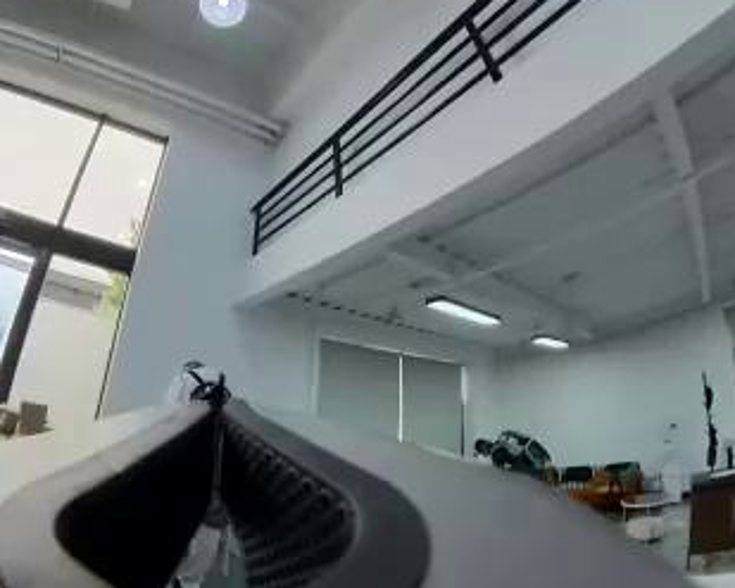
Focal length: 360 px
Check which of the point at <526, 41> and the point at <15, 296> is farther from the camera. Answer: point at <15, 296>
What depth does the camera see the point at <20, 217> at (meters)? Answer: 2.59
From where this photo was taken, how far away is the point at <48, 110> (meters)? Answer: 2.96
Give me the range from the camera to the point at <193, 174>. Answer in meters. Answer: 4.01
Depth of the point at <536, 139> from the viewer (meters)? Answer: 1.74
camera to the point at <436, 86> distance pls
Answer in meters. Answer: 2.51
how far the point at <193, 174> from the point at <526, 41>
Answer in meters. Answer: 3.80
